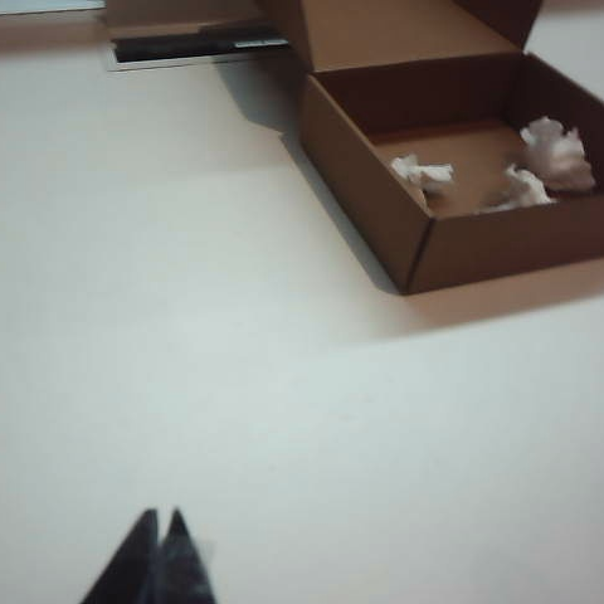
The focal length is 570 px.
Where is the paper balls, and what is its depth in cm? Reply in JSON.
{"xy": [559, 154], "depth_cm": 43.3}
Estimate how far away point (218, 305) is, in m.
0.360
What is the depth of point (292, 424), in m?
0.304
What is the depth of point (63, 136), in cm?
48.3
